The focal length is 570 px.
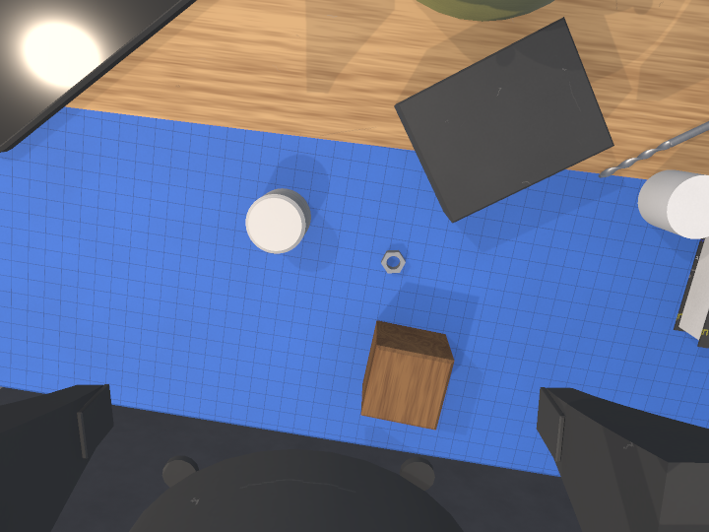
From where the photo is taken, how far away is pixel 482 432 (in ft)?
0.931

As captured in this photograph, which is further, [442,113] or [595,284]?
[595,284]

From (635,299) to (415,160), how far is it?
0.400 feet

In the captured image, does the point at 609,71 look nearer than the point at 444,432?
Yes

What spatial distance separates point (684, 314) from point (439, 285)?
0.113 meters

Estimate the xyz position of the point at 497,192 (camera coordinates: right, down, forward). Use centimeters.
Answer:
(5.6, -2.9, 22.2)

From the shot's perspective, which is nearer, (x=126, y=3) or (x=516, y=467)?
(x=126, y=3)

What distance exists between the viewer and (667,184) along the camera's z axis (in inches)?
9.18

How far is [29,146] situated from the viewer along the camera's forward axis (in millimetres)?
257

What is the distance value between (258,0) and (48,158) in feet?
0.387

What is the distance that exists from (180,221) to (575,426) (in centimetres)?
19.7

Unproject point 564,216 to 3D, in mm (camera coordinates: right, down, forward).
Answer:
(95, -22, 256)

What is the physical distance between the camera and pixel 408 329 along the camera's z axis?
266 mm

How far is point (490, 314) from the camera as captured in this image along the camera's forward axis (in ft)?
0.881

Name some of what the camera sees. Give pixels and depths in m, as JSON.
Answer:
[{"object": "nut", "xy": [398, 266], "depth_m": 0.261}, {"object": "block", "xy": [407, 375], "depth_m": 0.241}, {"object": "cylinder", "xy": [278, 221], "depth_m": 0.237}, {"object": "cap", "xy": [676, 203], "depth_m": 0.227}, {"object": "box", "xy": [505, 122], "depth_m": 0.216}]

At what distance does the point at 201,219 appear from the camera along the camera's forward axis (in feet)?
0.860

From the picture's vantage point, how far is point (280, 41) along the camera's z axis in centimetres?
24.2

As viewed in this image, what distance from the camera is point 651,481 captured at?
92mm
